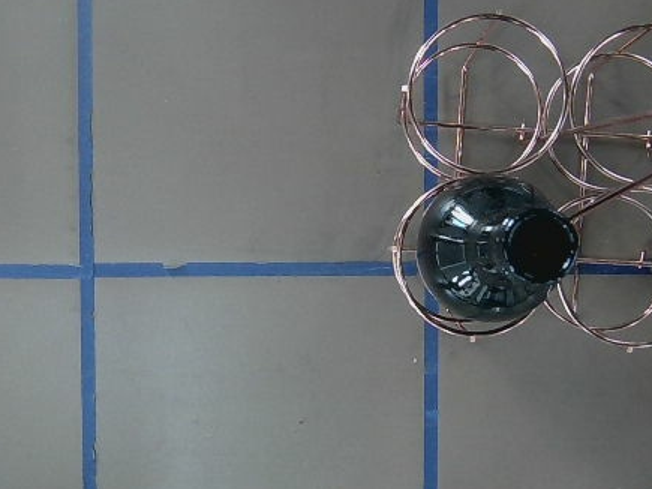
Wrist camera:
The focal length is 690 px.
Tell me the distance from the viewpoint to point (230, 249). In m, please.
0.494
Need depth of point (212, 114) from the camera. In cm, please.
49.3
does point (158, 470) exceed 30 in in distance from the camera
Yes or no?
No.
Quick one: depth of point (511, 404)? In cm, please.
47.9
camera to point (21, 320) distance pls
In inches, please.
20.0
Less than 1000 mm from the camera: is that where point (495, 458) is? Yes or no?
Yes.
